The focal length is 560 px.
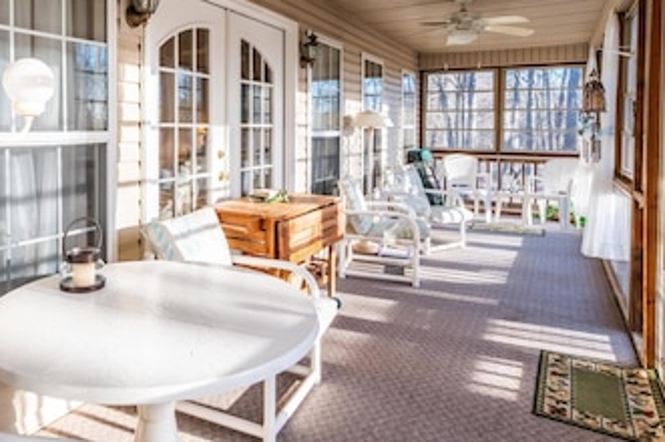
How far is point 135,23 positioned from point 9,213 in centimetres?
116

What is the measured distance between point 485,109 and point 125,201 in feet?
24.2

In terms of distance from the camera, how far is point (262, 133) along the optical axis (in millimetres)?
4252

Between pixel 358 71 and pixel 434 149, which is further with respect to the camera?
pixel 434 149

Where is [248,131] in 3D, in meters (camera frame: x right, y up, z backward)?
(-0.63, 0.67, -4.04)

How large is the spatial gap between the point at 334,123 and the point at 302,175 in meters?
0.91

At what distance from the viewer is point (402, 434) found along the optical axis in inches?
100

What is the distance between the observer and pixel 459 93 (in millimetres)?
9187

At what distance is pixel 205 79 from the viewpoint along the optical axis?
11.3ft

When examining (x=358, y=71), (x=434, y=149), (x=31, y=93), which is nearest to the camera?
(x=31, y=93)

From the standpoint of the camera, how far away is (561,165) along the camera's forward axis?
8.36 m

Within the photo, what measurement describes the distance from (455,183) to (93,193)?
697 cm

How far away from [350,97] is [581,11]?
2.56 meters

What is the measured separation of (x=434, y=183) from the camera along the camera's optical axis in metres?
6.80

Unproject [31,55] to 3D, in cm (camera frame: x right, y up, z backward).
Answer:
(-127, 70, -209)

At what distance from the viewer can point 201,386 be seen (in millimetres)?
1323

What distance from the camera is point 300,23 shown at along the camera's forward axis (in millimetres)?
4620

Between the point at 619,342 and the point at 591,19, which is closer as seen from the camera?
the point at 619,342

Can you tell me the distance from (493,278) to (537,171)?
4.47 m

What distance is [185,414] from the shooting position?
8.23 ft

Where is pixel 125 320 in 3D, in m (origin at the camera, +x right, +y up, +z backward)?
(-0.62, -0.30, -1.63)

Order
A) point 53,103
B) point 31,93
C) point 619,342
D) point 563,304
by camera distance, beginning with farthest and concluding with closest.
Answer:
point 563,304 > point 619,342 > point 53,103 > point 31,93

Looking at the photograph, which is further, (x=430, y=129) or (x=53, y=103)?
(x=430, y=129)
